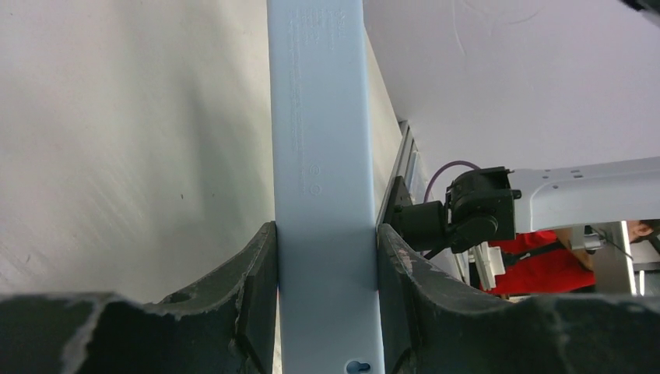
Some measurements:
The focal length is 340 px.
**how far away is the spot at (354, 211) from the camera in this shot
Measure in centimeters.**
About 13.6 cm from the camera.

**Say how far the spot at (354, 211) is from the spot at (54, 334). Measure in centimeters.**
Around 10.9 cm.

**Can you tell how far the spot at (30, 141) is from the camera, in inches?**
The spot at (30, 141) sits about 4.5 in away.

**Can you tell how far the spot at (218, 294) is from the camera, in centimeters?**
About 7.5 cm.

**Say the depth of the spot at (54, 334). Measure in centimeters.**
Roughly 3.2 cm.

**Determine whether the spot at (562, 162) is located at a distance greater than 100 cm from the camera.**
nope

